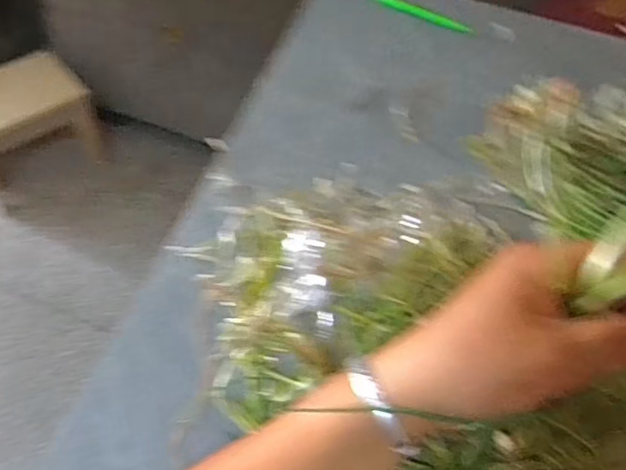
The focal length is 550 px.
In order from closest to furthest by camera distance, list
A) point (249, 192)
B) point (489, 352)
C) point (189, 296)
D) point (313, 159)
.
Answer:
1. point (489, 352)
2. point (189, 296)
3. point (249, 192)
4. point (313, 159)

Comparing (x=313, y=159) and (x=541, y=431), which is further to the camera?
(x=313, y=159)

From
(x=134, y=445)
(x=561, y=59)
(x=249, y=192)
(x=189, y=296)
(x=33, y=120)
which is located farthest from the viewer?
(x=33, y=120)

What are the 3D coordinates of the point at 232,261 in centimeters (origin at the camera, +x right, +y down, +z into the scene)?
(-7.5, 2.5, 49.5)

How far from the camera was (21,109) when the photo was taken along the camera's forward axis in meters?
1.33

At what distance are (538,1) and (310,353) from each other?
1288 millimetres

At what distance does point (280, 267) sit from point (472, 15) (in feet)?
1.70

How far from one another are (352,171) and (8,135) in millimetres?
1108

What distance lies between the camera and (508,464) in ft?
1.29

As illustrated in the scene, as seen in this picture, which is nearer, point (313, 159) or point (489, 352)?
point (489, 352)

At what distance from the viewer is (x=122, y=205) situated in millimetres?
1460

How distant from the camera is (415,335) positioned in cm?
24.4

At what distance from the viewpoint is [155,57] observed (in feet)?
5.25

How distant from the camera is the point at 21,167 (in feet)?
4.49

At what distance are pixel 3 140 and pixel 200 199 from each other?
1061mm

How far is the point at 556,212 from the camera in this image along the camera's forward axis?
0.57 meters

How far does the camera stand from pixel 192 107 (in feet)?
5.44

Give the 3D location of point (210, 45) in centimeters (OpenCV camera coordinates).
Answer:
(-28.9, -51.4, 155.7)

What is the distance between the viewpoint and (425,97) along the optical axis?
2.155 ft

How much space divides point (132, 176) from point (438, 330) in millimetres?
1333

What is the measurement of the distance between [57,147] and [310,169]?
1036 mm

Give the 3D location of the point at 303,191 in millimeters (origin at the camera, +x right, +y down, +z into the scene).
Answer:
(-11, -42, 567)

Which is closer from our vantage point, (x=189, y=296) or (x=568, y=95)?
(x=189, y=296)
